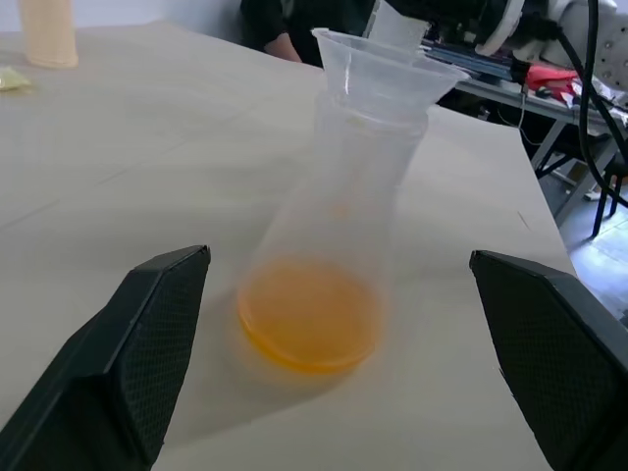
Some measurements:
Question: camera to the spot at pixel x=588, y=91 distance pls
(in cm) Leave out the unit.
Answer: 30.3

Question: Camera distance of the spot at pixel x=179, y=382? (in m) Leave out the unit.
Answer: 0.078

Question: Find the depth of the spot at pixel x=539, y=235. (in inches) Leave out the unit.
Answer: 15.8

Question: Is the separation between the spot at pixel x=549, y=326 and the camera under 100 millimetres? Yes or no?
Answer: Yes

